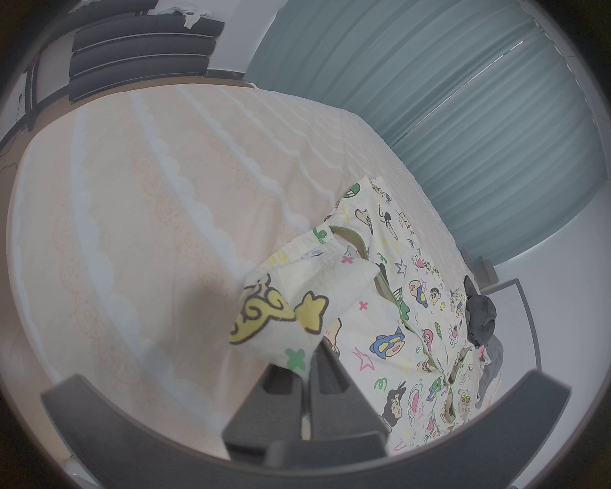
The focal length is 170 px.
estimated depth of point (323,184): 0.23m
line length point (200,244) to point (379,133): 1.54m
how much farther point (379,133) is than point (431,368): 0.95m
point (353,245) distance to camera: 0.18m
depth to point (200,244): 0.10m
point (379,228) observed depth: 0.25m
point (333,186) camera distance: 0.24m
